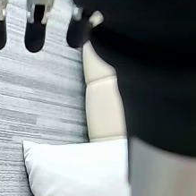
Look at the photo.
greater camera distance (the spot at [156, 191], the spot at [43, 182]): the spot at [43, 182]
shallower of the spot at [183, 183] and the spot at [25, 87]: the spot at [183, 183]
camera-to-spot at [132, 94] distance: 0.063 m
